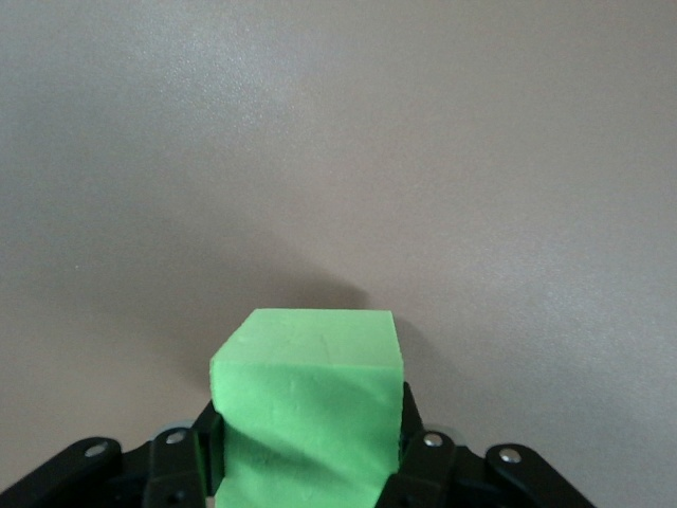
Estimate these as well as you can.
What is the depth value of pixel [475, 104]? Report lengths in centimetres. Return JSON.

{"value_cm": 18.2}

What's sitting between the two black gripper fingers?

a green block

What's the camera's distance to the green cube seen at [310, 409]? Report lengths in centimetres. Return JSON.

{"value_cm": 12.3}

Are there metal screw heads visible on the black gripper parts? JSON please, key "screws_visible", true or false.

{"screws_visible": true}

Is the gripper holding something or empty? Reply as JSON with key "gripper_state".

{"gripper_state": "holding something"}

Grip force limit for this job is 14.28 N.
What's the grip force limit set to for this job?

14.28 N

